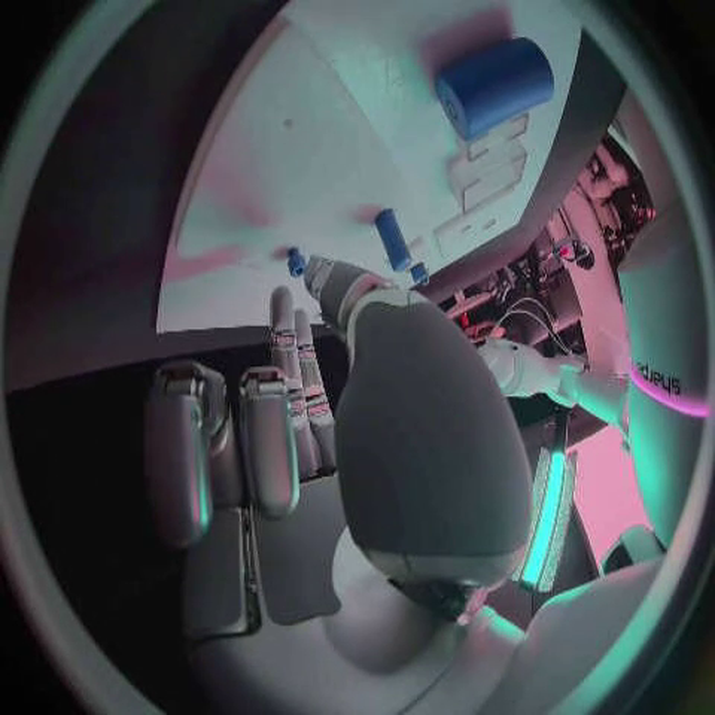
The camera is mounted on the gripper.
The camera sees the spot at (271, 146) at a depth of 7.2 cm.
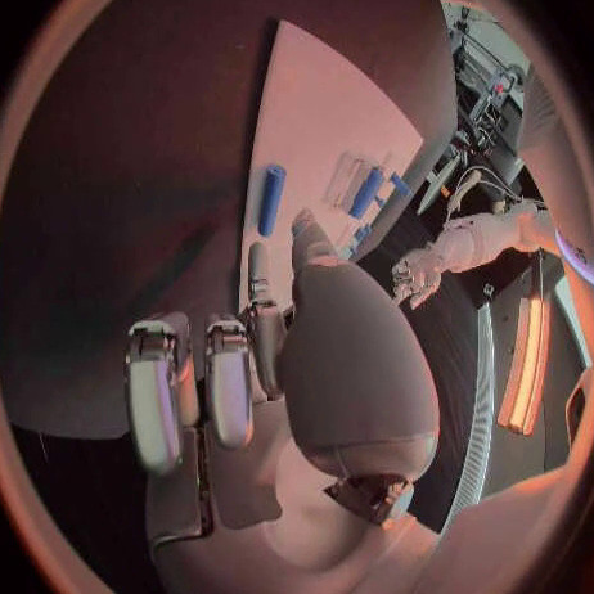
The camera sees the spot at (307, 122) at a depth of 11.0 cm.
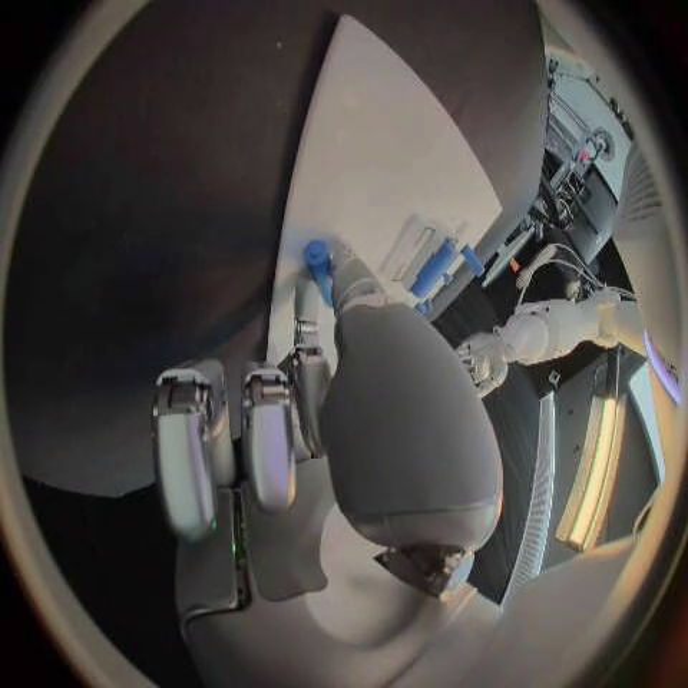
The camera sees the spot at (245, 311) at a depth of 12.8 cm.
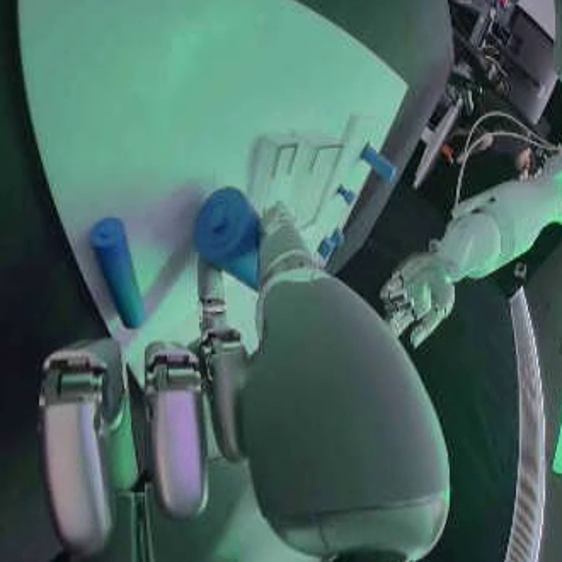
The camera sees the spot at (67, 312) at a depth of 8.5 cm.
